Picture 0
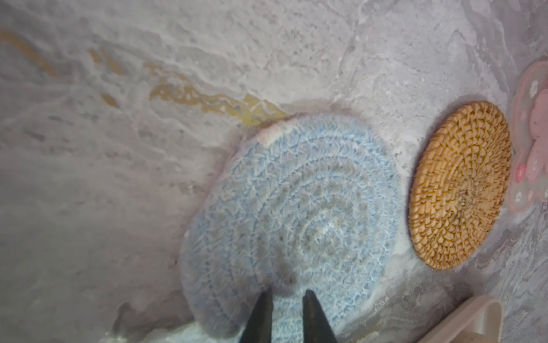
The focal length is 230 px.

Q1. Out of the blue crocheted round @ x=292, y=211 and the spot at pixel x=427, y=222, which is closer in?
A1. the blue crocheted round @ x=292, y=211

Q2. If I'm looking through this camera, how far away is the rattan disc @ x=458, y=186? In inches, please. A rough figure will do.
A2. 6 inches

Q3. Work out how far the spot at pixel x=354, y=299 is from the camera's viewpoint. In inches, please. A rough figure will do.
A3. 5 inches

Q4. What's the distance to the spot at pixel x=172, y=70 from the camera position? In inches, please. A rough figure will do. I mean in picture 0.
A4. 3 inches

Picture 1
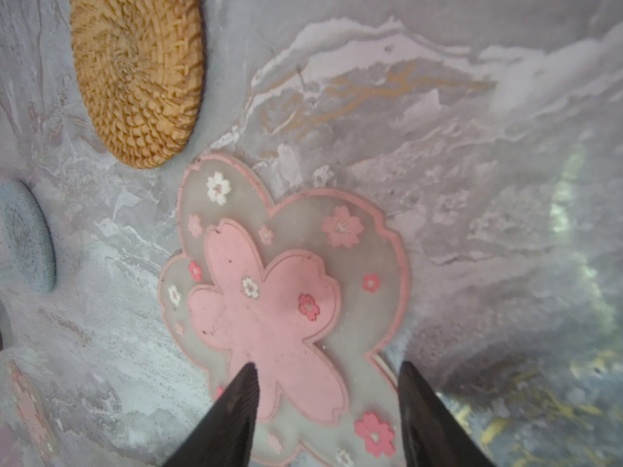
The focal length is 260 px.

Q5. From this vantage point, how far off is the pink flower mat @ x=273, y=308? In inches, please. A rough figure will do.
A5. 5 inches

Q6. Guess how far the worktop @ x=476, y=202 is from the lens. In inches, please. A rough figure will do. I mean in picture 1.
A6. 3 inches

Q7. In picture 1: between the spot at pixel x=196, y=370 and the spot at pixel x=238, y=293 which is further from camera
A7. the spot at pixel x=196, y=370

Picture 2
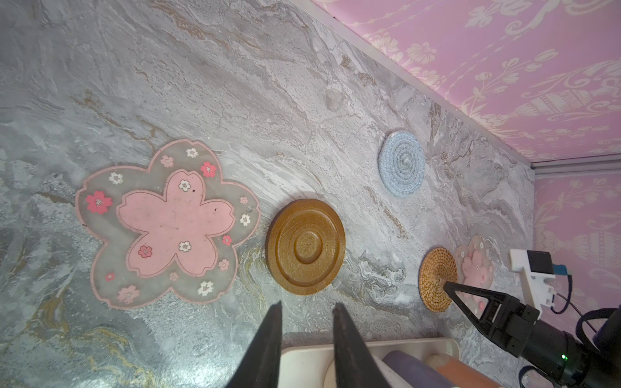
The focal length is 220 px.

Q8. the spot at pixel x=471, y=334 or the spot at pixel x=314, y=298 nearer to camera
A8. the spot at pixel x=314, y=298

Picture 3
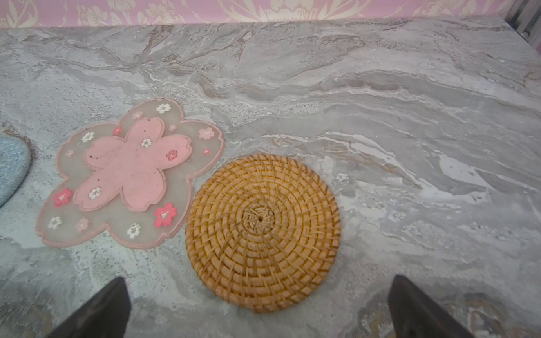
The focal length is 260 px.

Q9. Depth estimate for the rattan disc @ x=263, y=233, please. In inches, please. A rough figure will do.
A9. 7 inches

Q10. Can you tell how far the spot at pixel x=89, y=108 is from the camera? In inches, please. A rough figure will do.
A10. 11 inches

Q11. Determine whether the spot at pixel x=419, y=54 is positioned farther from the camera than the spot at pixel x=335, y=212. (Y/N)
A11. Y

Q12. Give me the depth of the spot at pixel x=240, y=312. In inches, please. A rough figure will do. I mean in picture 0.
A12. 4 inches

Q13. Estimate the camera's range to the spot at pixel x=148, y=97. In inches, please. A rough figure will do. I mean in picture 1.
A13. 5 inches

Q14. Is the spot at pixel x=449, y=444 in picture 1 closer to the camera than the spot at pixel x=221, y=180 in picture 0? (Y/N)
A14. Y

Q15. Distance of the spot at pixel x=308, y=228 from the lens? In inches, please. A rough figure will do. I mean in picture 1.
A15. 4 inches

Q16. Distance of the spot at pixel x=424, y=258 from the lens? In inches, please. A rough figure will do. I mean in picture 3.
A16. 7 inches

